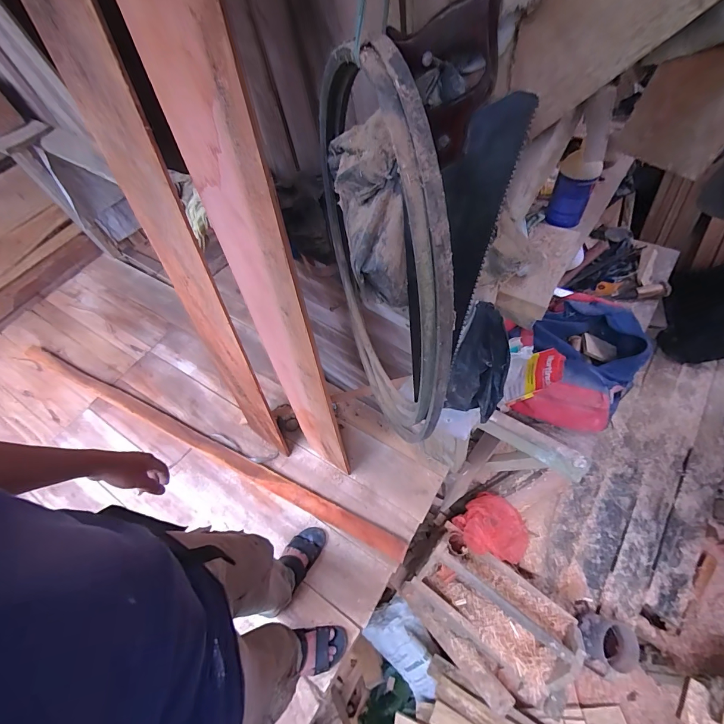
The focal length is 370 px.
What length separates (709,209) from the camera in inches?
17.47

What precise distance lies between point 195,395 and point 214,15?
1.45m

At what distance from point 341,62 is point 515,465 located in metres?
1.21

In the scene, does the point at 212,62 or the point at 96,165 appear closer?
the point at 212,62

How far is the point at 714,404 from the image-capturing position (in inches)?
69.02

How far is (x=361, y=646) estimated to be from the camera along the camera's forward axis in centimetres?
194.2

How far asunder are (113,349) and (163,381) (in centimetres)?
39.9

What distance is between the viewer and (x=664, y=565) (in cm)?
144.1

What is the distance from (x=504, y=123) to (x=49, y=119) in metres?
1.80

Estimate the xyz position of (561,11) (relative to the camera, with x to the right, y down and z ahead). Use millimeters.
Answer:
(153, -268, 285)

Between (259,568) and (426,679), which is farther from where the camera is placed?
(426,679)

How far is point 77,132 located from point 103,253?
1.10 metres

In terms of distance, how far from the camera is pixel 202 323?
39.43 inches

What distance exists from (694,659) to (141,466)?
1893mm

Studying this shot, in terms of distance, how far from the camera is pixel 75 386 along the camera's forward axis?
66.36 inches

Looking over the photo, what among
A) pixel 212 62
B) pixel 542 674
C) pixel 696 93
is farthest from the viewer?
pixel 542 674

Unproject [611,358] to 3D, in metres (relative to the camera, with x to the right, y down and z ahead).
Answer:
(0.723, -0.011, 1.081)

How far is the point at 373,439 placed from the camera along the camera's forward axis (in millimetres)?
1421

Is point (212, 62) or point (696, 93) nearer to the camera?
point (696, 93)

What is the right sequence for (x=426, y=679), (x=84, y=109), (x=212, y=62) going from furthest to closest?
1. (x=426, y=679)
2. (x=84, y=109)
3. (x=212, y=62)

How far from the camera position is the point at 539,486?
4.709 ft

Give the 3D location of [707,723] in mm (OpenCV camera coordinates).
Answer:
(963, 1008, 1040)

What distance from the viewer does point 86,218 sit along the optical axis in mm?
2032
